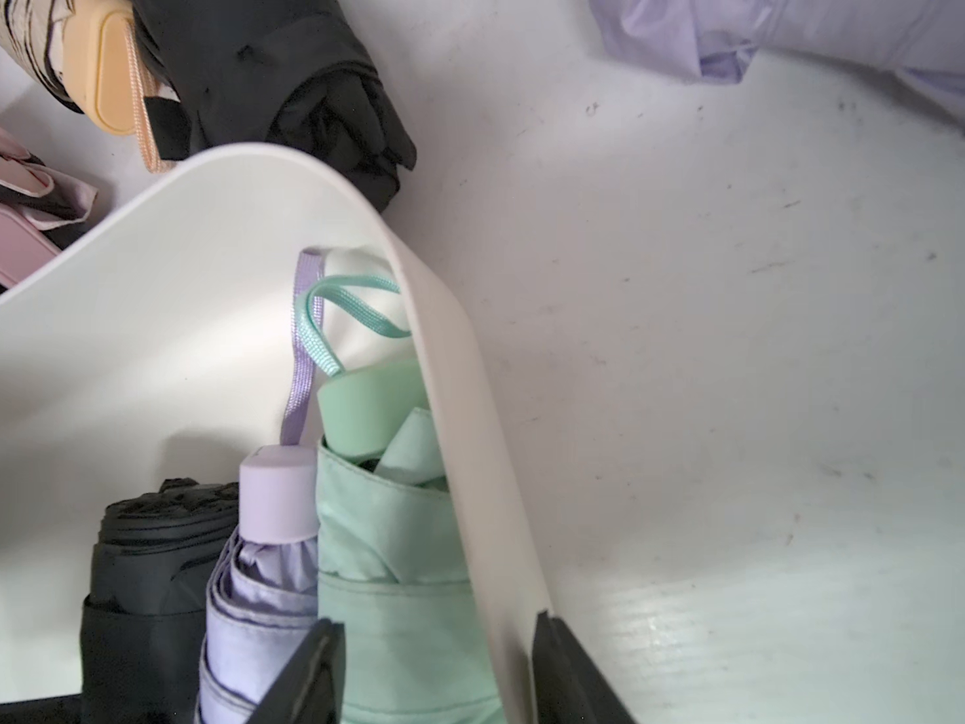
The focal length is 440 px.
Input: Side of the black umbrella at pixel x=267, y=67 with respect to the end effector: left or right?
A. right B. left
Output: B. left
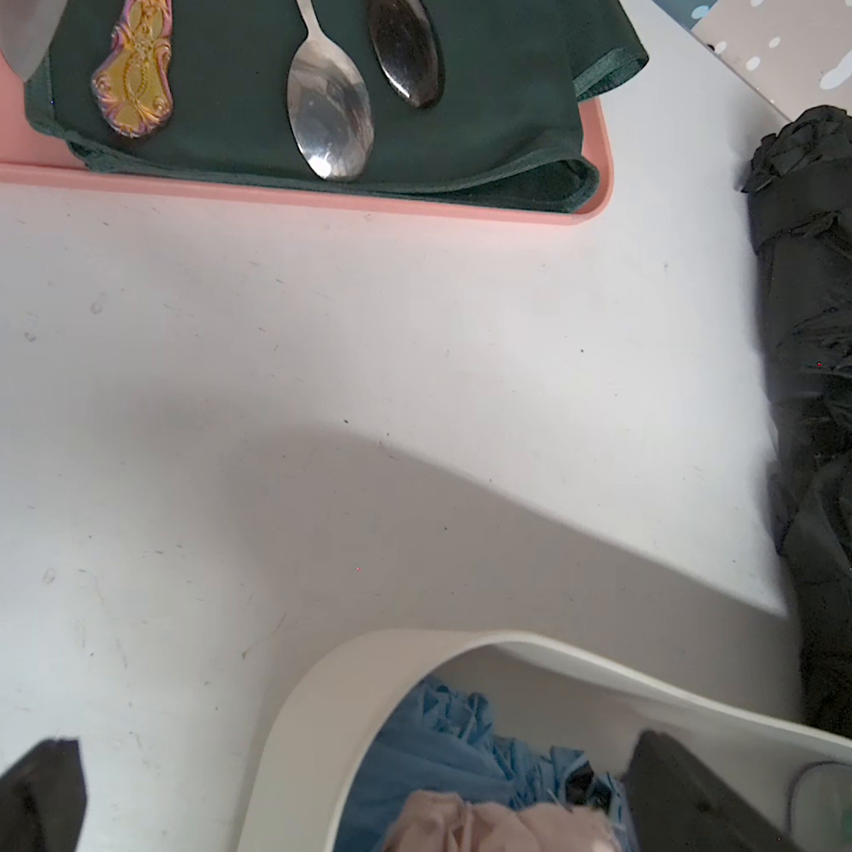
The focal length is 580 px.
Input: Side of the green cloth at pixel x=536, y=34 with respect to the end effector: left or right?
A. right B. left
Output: A. right
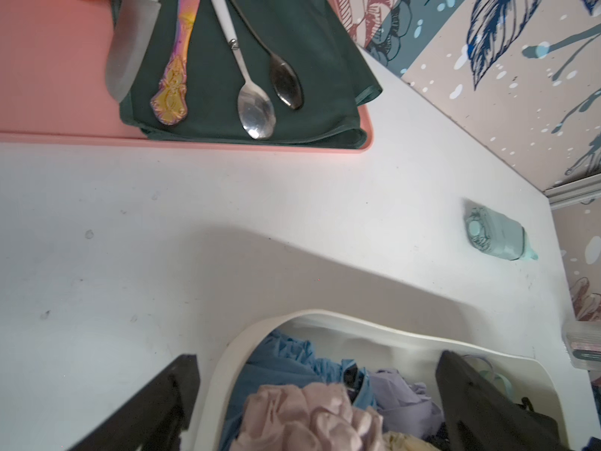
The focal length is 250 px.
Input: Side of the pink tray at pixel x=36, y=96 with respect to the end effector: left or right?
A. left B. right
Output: A. left
